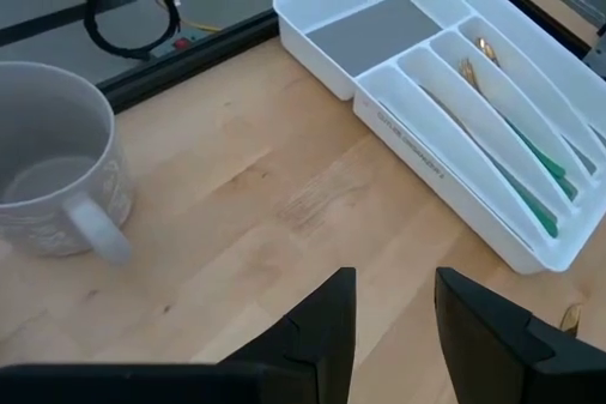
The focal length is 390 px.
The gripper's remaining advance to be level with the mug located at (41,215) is 10.8 cm.
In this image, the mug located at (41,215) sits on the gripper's left.
